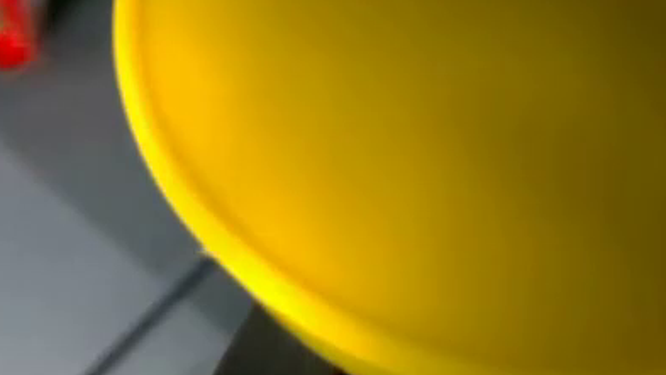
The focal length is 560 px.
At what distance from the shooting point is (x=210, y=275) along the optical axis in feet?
0.892

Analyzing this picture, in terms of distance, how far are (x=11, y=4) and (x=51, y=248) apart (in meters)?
0.131

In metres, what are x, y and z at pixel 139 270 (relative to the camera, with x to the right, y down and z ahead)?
(-0.089, 0.039, 0.274)

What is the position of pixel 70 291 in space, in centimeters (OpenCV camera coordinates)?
(-11.9, 4.7, 27.1)

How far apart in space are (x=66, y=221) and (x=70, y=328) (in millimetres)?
53

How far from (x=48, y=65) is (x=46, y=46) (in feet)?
0.047

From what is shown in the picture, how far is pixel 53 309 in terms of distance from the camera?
0.267 metres

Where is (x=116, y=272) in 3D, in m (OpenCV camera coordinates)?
(-0.100, 0.040, 0.274)

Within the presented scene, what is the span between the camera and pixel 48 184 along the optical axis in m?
0.297

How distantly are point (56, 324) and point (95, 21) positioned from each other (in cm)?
18.0

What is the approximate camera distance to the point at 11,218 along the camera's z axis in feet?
0.945

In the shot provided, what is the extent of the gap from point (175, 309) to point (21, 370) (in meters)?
0.065

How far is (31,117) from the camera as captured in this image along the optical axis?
12.42 inches

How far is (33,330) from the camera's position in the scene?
0.863 ft

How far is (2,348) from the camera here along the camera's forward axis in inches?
10.21

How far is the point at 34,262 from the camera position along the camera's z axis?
0.278 metres

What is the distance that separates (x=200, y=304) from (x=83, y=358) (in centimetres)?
5.2

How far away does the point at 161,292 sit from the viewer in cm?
26.9
